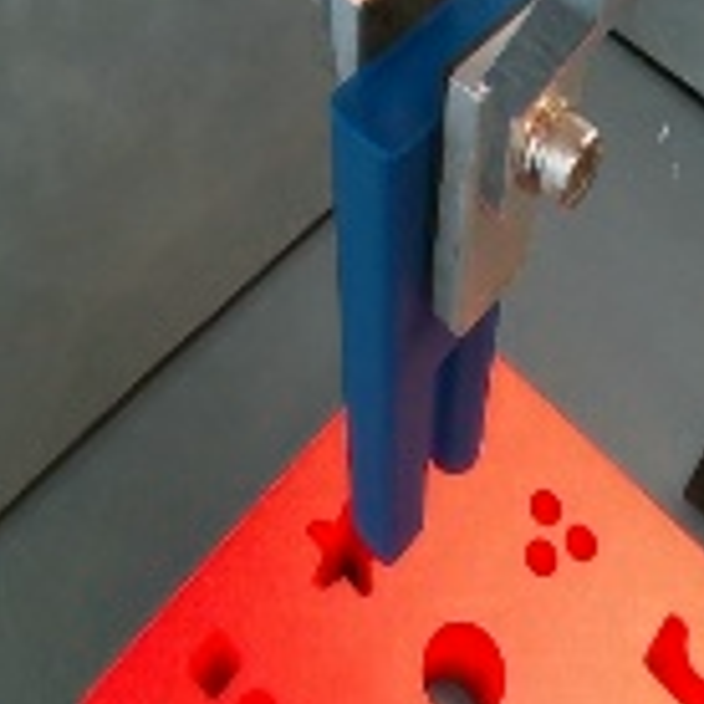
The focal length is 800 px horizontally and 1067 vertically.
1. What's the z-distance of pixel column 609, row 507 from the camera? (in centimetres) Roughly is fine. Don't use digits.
Thirty-seven centimetres
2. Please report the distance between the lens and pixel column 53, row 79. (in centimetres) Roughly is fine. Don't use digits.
Forty-two centimetres
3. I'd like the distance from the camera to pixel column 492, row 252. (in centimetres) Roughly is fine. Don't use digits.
Fourteen centimetres
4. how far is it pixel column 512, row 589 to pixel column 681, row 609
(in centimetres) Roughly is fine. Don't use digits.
Eight centimetres
